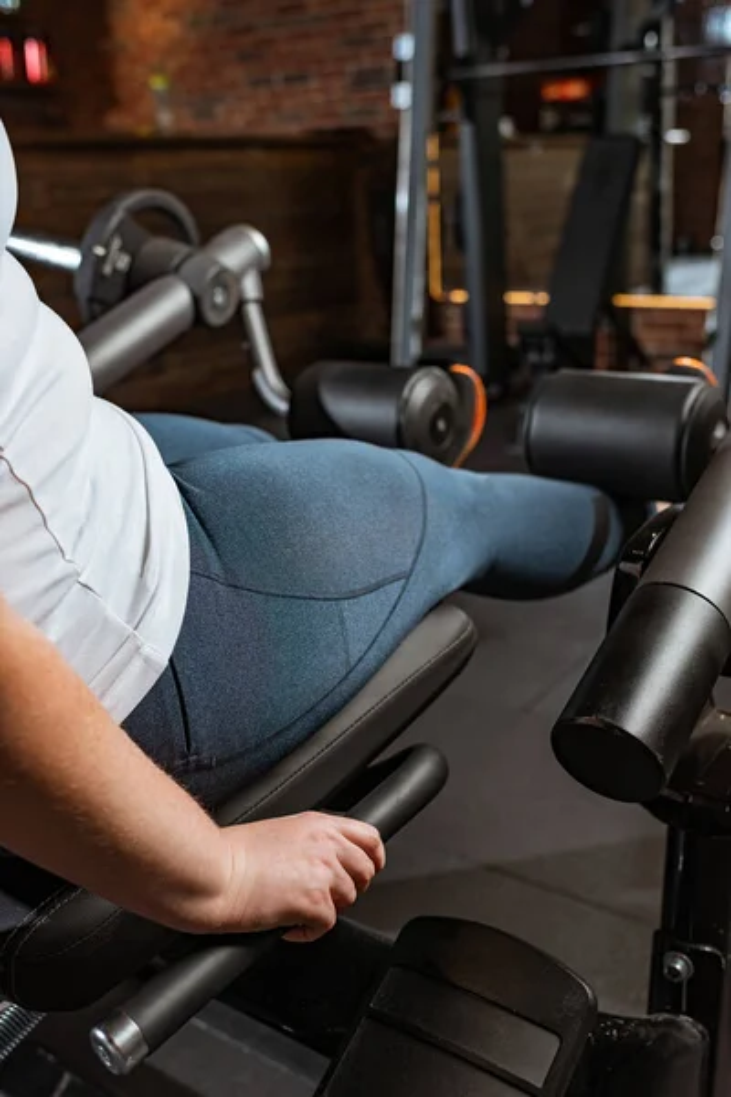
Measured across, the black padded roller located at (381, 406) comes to 0.09 meters.
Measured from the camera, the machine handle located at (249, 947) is 1.32 meters away.
